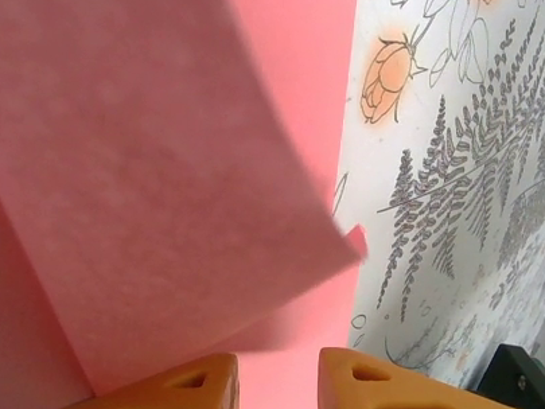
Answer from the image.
i need the depth for the spot at x=55, y=172
A rough figure will do.

That's 2 inches.

Estimate the camera's range to the spot at x=63, y=363. A rough figure will do.

3 inches or so.

closest to cam between the spot at x=390, y=155 and the spot at x=116, y=334?

That would be the spot at x=116, y=334.

Work out how far the spot at x=425, y=10 is from the camera's viewpoint. A rough figure will do.

It's about 4 inches away.

Estimate the camera's range to the spot at x=156, y=304. A rough figure will do.

Estimated at 3 inches.

Report the depth value at the spot at x=296, y=69. A rough figure will do.

Depth: 3 inches.

